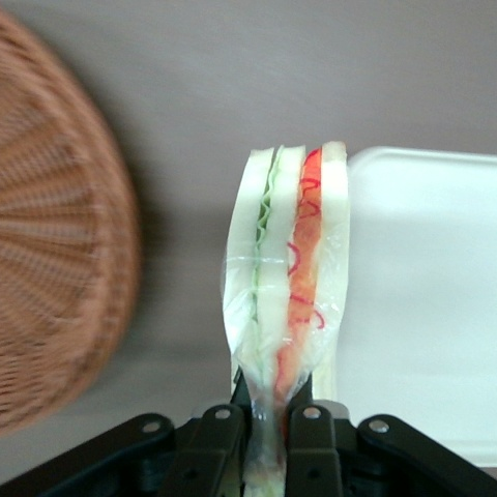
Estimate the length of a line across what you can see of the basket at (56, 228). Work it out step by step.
Actual span ≈ 21.1 cm
Opposite edges: (57, 60), (57, 409)
Span in pixels = 409 − 60 = 349 px
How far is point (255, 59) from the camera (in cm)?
26.8
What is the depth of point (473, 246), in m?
0.311
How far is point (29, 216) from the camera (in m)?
0.270
